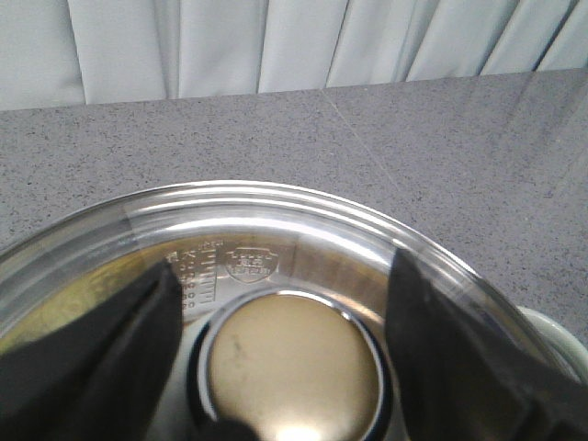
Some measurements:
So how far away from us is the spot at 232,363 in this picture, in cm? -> ~11.4 cm.
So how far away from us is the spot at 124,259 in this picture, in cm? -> ~19.8 cm.
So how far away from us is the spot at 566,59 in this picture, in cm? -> ~73.8 cm.
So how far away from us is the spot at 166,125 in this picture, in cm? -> ~46.9 cm.
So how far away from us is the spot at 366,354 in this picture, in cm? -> ~11.7 cm.
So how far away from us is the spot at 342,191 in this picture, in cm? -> ~44.0 cm.
